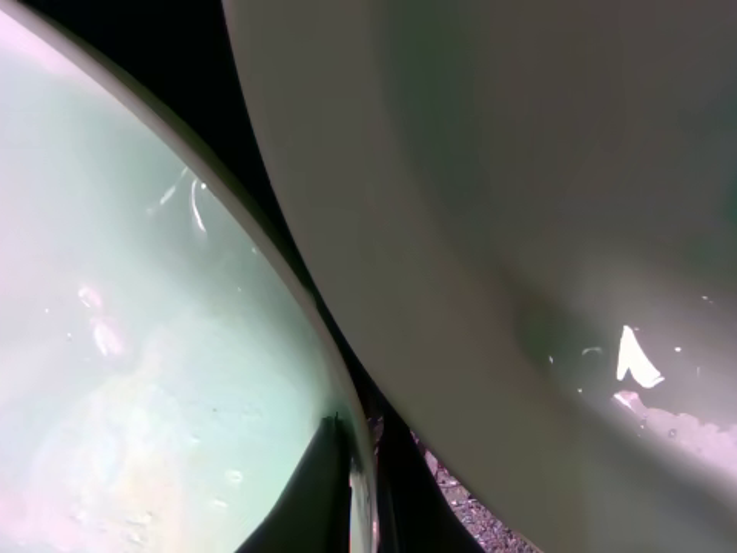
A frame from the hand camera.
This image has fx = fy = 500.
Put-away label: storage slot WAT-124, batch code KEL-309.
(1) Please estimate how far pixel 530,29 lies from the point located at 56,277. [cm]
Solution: 9.1
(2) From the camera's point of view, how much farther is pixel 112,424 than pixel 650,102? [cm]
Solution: 4.5
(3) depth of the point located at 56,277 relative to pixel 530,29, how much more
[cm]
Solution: 3.1
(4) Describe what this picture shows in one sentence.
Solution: It is a close-up of two shiny, pale, round-edged dishes side by side, with dark gripper fingers at the rim of one of them.
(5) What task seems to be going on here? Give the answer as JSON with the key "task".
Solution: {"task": "gripping a round dish by its rim"}
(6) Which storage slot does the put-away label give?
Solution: The label gives storage slot WAT-124.
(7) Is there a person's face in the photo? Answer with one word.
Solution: No
